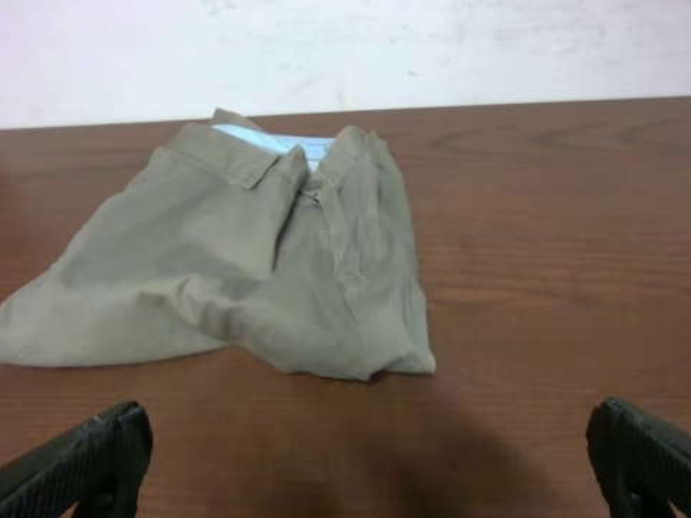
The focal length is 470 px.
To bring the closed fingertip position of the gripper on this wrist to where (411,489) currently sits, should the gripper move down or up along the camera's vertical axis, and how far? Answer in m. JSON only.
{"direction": "down", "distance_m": 0.081}

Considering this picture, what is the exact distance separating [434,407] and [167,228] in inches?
8.95

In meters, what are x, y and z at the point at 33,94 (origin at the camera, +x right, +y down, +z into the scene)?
(-0.394, -0.209, 0.608)

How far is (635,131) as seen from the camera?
1.617 ft

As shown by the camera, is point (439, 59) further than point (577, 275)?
Yes

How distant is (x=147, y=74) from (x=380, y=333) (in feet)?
1.622

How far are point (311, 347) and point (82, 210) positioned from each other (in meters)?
0.324

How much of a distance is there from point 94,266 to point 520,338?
0.274 metres

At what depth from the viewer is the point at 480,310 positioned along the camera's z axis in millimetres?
316

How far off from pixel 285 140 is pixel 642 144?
0.368 m

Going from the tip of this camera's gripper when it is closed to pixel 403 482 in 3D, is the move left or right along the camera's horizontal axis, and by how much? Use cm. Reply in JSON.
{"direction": "right", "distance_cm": 2.5}

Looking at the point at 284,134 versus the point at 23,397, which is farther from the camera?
the point at 284,134

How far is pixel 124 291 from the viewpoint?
280mm

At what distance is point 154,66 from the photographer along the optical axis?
577 millimetres

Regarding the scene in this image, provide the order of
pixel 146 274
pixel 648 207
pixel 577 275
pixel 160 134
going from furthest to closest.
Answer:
pixel 160 134, pixel 648 207, pixel 577 275, pixel 146 274

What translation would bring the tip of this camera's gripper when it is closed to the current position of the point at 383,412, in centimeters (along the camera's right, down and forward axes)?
(1.8, 5.3, 17.0)

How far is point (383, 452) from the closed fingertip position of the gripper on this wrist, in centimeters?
16.7

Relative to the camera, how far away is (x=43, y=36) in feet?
1.849

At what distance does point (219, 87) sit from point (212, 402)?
43.4cm

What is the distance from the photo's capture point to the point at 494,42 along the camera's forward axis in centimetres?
53.2

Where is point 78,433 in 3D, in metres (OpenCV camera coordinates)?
(-0.043, 0.028, 0.078)

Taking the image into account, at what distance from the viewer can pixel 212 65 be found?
0.571m

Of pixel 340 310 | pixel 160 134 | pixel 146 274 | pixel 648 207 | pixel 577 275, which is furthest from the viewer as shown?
pixel 160 134

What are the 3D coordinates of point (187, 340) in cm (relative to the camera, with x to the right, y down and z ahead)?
(-9.6, 5.0, 29.2)

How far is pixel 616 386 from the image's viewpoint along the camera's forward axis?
26.1cm

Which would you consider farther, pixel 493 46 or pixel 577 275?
pixel 493 46

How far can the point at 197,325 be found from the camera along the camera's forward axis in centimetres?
27.8
